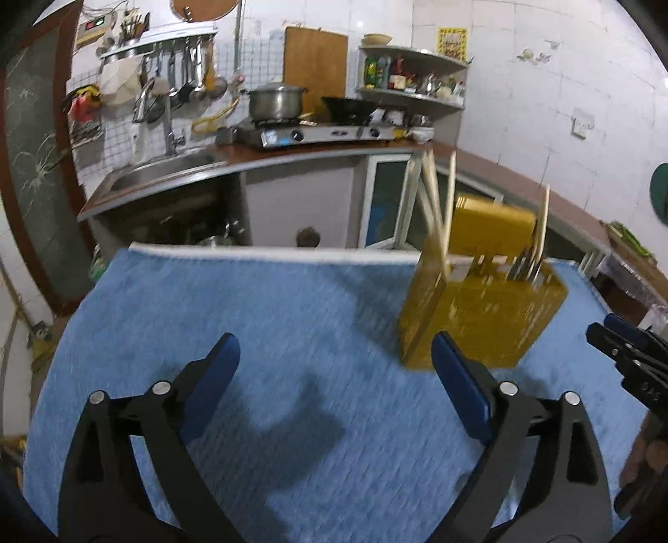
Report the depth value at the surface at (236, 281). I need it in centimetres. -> 33.8cm
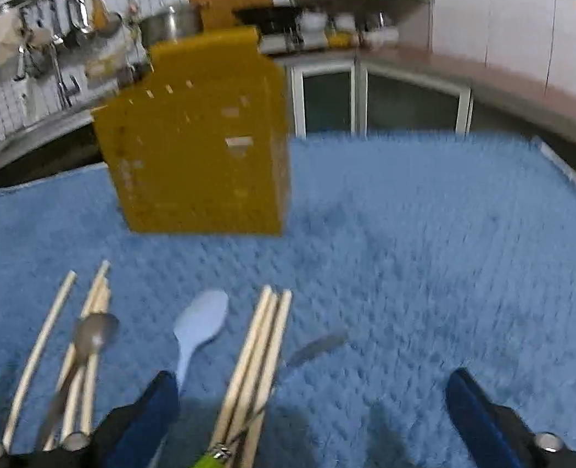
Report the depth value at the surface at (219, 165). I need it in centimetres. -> 25.2cm
